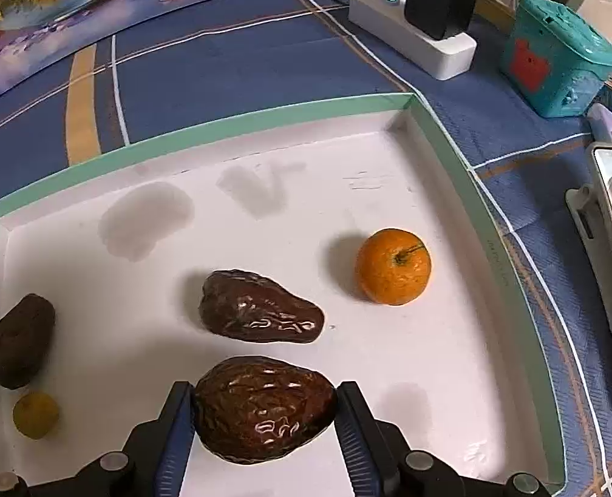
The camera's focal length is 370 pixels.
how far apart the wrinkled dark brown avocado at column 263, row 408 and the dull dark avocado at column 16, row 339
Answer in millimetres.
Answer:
142 mm.
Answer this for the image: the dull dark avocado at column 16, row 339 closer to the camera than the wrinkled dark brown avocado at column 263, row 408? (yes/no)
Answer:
No.
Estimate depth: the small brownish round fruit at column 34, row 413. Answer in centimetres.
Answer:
13.3 cm.
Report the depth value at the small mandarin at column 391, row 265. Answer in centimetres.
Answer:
16.0 cm.
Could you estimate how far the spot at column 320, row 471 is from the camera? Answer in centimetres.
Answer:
14.5 cm.
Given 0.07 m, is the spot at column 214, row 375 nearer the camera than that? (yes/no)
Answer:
No.
